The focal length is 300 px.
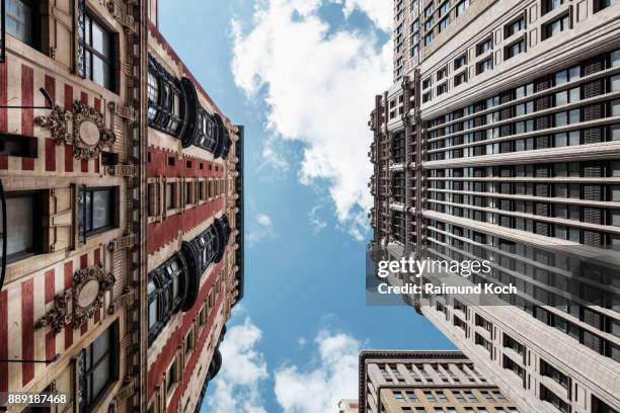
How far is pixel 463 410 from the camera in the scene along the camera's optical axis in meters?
42.1

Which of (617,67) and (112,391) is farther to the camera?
(617,67)

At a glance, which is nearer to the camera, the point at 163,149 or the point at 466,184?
the point at 163,149

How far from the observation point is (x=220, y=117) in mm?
37969

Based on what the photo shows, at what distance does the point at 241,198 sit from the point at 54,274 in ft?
141

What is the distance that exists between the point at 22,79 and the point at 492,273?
32979 mm

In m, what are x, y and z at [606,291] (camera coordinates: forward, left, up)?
(17.38, -17.19, -4.91)

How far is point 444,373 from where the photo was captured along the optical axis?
52.9 meters

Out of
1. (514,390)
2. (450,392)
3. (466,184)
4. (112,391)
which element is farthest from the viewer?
(450,392)

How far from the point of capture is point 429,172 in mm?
39594

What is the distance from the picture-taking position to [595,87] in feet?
60.1

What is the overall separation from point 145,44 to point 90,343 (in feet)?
49.2

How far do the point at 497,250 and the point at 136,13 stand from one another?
3143cm

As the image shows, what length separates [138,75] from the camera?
616 inches

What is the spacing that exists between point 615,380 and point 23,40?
30296mm

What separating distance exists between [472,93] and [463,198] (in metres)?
10.6

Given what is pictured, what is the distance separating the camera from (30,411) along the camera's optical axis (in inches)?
381

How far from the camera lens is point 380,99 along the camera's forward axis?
5472cm

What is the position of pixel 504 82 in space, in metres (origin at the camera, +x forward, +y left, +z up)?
(24.58, -15.92, 10.18)

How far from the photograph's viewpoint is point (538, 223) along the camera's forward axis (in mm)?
22844

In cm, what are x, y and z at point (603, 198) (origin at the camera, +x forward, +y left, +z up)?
(1797, -1759, 46)

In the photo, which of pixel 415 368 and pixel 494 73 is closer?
pixel 494 73

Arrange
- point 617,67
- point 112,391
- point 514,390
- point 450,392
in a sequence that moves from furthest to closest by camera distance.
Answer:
point 450,392
point 514,390
point 617,67
point 112,391
